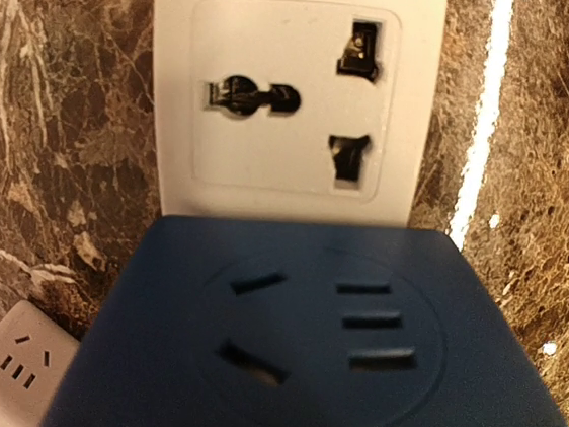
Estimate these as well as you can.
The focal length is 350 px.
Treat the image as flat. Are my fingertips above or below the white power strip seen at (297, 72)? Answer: below
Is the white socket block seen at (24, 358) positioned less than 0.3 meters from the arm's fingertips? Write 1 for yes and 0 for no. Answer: 1
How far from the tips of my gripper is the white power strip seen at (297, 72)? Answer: approximately 8.5 centimeters
